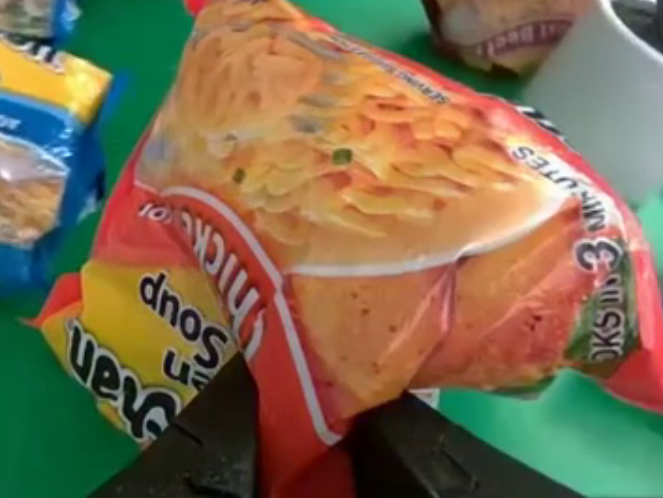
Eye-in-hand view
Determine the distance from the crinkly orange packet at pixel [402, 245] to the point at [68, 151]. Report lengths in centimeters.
14.8 cm
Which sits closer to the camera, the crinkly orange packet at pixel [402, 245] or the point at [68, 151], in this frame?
the crinkly orange packet at pixel [402, 245]
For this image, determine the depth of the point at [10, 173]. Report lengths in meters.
0.176 m
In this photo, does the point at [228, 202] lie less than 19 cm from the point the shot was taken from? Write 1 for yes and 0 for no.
1
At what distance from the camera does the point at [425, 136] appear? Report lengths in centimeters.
9.2 cm
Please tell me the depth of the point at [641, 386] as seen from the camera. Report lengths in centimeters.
10.1 cm
